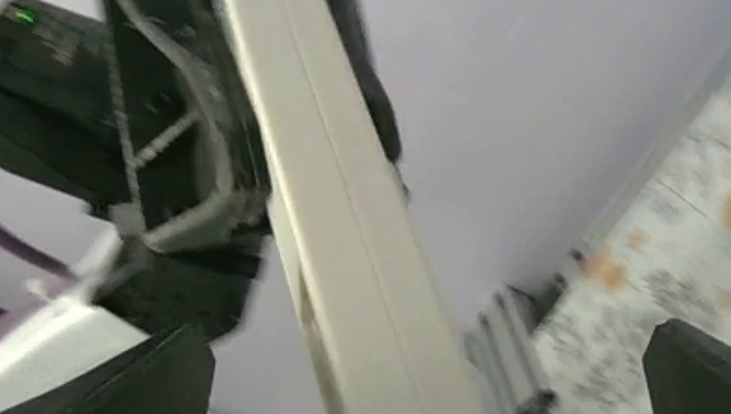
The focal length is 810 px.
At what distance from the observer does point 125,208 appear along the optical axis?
33.2 cm

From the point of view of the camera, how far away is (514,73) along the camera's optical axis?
74.5 centimetres

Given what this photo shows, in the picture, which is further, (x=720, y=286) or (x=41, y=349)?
(x=720, y=286)

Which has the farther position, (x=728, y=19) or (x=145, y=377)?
(x=728, y=19)

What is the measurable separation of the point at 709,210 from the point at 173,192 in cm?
49.6

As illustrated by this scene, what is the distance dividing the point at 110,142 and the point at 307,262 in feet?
0.648

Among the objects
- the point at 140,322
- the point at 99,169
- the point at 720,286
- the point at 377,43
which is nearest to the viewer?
the point at 99,169

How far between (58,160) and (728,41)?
58.8 centimetres

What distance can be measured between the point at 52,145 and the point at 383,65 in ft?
1.497

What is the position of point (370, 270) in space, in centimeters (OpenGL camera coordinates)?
(0.1, -1.0, -12.6)

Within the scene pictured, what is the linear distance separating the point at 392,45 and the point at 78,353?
0.412m

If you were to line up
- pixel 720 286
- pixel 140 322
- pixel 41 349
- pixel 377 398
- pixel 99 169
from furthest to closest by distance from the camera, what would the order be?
pixel 720 286 > pixel 41 349 > pixel 140 322 > pixel 99 169 > pixel 377 398

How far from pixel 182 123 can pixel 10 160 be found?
14.7 centimetres

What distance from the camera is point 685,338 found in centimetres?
12.6

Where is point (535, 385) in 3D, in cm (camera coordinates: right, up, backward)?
(15.4, -16.1, -70.9)

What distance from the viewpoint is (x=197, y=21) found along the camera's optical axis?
0.197 metres

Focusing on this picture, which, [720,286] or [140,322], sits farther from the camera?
[720,286]

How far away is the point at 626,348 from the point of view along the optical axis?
61.6cm

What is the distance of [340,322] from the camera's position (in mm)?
121

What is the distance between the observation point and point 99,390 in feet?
0.349

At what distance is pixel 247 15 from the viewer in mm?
161

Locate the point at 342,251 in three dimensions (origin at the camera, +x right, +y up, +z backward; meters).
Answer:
(-0.003, -0.007, -0.128)

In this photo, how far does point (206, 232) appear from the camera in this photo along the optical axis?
7.55 inches
